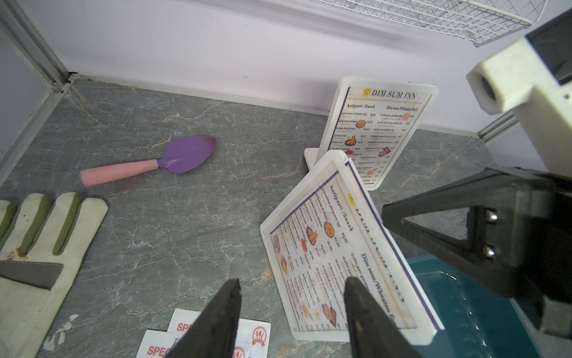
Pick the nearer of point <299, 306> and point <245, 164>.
point <299, 306>

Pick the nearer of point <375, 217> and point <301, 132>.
point <375, 217>

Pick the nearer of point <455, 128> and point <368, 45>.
point <368, 45>

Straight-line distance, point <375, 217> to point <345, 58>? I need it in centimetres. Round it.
42 cm

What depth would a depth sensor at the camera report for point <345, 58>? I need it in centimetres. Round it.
47 cm

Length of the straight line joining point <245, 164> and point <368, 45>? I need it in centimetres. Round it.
37 cm

